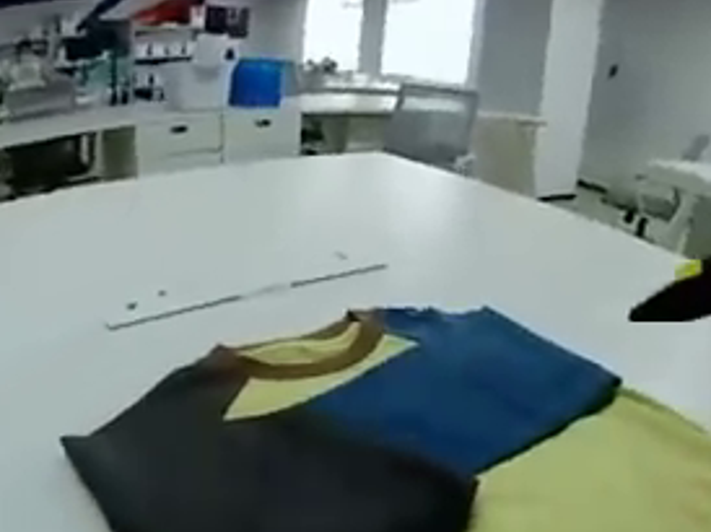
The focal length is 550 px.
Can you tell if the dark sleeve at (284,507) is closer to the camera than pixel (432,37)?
yes
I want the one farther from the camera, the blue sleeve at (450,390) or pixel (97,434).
blue sleeve at (450,390)
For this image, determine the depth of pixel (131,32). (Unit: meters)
5.56
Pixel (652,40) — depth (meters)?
4.32
